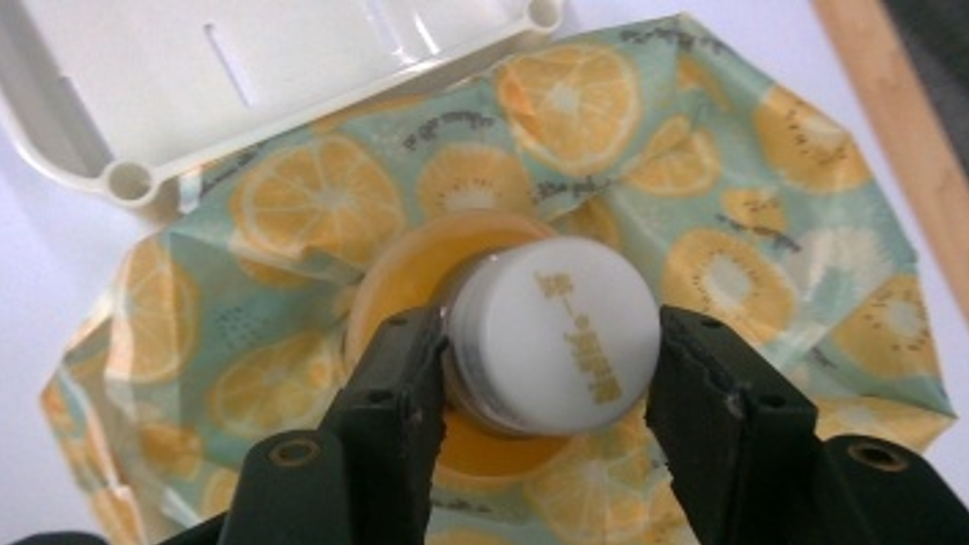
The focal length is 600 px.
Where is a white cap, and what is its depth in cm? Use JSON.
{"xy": [554, 335], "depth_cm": 8.8}
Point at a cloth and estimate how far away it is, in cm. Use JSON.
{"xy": [732, 234], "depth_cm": 21.7}
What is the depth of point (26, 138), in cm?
18.0
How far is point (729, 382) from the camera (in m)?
0.079
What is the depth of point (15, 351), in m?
0.209
